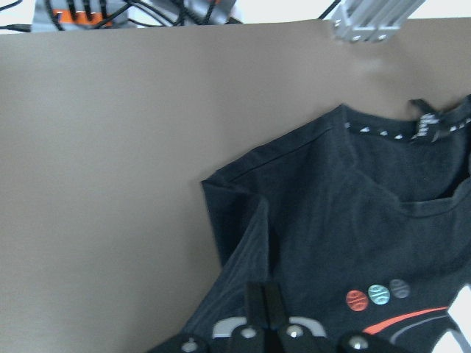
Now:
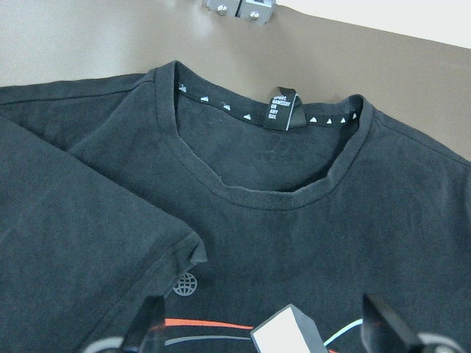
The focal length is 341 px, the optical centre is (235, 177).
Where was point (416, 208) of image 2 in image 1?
out of view
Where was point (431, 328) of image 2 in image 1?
out of view
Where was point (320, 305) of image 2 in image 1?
out of view
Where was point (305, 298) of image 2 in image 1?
out of view
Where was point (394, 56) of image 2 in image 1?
out of view
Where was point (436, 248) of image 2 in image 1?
out of view
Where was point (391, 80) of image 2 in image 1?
out of view
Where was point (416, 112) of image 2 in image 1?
out of view
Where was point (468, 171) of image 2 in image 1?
out of view
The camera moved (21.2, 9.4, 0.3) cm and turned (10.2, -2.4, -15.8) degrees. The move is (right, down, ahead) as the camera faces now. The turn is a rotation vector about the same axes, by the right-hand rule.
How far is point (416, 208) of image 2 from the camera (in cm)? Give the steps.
Same point in image 1: out of view, so can't triangulate
Estimated depth ≈ 32.8 cm
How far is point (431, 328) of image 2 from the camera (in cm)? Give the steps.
Same point in image 1: out of view, so can't triangulate
Estimated depth ≈ 29.9 cm
